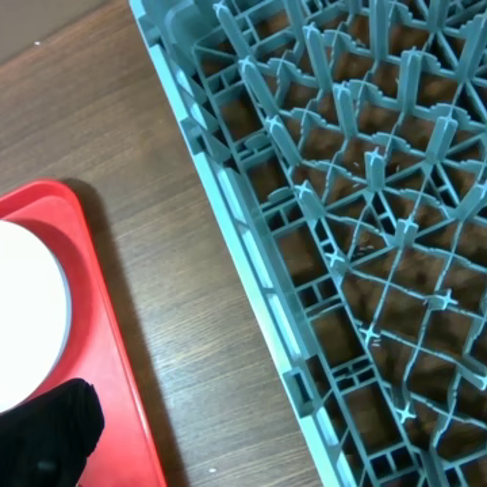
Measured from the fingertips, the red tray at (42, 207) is 43.9 cm away.
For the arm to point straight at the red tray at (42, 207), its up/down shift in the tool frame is 8.0 cm down.
